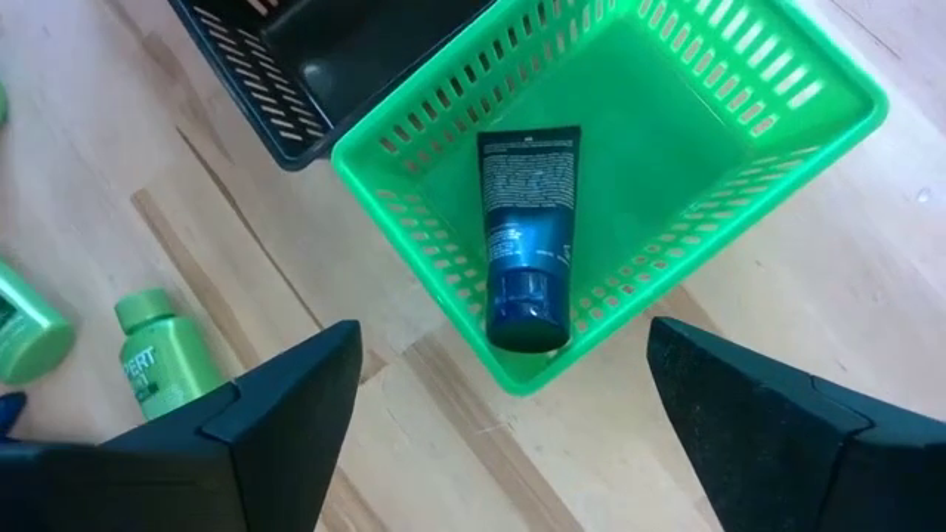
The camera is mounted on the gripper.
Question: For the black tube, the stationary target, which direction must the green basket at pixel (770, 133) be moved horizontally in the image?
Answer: left

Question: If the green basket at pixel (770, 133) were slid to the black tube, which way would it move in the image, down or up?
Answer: down

